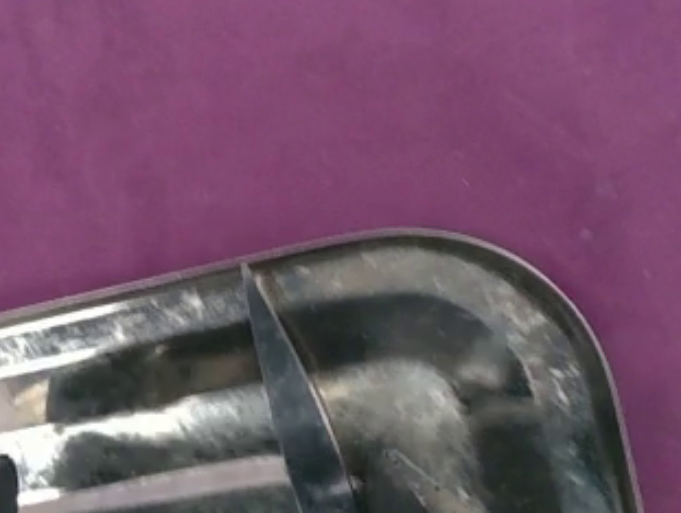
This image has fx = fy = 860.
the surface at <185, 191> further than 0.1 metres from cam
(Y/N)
Y.
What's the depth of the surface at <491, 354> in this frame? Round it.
15 centimetres.
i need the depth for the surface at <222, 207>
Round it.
15 centimetres.
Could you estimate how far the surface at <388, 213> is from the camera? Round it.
15 centimetres.
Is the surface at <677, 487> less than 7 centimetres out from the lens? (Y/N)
N.
